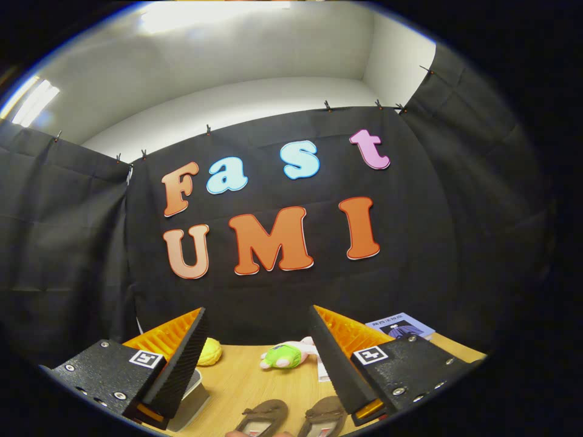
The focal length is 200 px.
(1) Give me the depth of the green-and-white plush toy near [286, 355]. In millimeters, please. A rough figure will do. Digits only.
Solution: 454
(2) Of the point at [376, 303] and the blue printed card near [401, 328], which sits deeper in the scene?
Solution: point at [376, 303]
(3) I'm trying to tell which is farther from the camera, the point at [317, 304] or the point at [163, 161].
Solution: point at [163, 161]
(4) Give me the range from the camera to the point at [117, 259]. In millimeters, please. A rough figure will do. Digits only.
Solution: 815
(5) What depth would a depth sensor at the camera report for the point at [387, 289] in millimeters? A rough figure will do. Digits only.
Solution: 788
